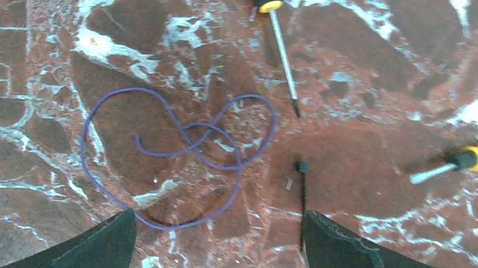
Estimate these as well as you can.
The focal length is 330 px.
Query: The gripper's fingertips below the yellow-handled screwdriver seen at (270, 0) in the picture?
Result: Yes.
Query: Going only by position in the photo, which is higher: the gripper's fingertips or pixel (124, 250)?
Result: The gripper's fingertips.
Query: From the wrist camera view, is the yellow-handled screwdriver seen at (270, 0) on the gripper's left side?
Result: No.
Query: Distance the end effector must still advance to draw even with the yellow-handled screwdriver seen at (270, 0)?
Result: 14.0 centimetres.
